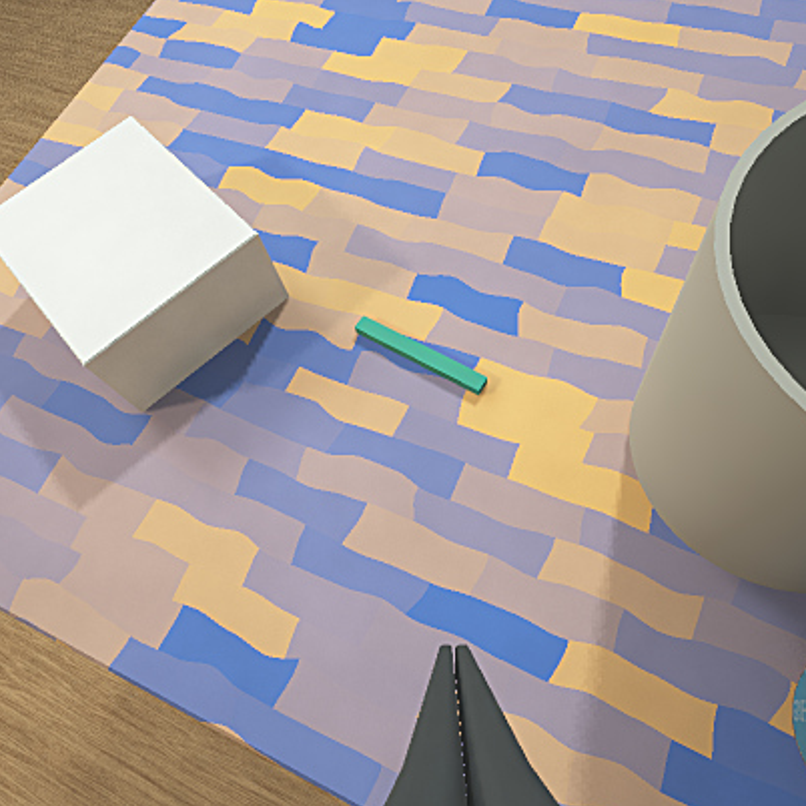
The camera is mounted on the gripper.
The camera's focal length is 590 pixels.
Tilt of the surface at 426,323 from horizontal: 0°
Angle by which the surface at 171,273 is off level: 0°
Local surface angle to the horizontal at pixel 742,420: 88°
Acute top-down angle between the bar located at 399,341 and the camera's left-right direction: 34°
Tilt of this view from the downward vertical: 28°
